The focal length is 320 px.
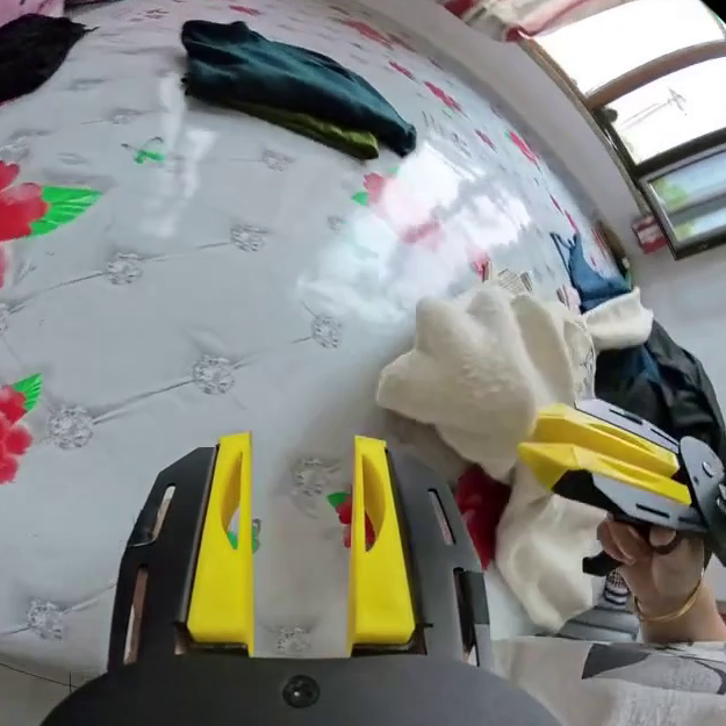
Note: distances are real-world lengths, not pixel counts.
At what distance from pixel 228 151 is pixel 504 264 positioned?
1.513 feet

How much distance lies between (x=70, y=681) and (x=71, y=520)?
120 mm

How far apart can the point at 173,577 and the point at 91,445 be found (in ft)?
0.55

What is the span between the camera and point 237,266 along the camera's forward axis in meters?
0.26

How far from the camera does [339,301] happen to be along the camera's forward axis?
12.04 inches

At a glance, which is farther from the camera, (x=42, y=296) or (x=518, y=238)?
(x=518, y=238)

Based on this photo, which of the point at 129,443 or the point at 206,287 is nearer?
the point at 129,443

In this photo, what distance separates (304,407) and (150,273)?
0.533ft

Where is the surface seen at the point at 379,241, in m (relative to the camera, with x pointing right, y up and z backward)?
(0.021, 0.141, -0.373)

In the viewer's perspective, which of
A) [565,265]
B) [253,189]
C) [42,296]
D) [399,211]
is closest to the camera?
[42,296]

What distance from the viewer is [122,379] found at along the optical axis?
18.4 cm

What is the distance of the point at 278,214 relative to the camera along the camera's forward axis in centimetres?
30.6

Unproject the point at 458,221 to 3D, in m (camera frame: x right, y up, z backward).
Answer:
(0.156, 0.232, -0.508)

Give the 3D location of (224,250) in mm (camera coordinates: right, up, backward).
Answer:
(-114, 102, -260)

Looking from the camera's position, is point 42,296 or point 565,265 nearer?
point 42,296

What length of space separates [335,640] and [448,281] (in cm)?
41.8

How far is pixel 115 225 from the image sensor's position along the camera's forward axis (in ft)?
0.69

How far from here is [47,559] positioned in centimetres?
11.1

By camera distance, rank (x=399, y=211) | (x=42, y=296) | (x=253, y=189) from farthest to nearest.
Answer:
(x=399, y=211) > (x=253, y=189) > (x=42, y=296)

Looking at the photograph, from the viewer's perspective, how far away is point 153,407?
7.48 inches

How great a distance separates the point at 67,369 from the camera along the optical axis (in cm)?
16.3

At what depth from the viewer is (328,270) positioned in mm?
314
